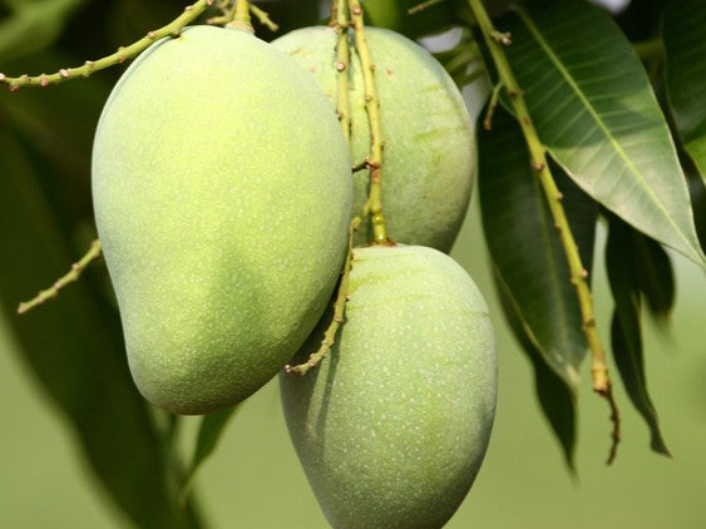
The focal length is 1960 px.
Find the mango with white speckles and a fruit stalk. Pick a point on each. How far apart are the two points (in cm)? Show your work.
Mango with white speckles: at (220, 214), depth ≈ 55.7 cm
Fruit stalk: at (189, 10), depth ≈ 58.8 cm
Difference in the image plane ≈ 6.2 cm
Depth difference = 58.8 - 55.7 = 3.1 cm
Straight-line distance = sqrt(difference in the image plane^2 + depth difference^2) = sqrt(6.2^2 + 3.1^2) = 6.9 cm
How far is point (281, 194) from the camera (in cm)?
56.2
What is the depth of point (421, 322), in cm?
58.0
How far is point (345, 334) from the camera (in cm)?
58.3
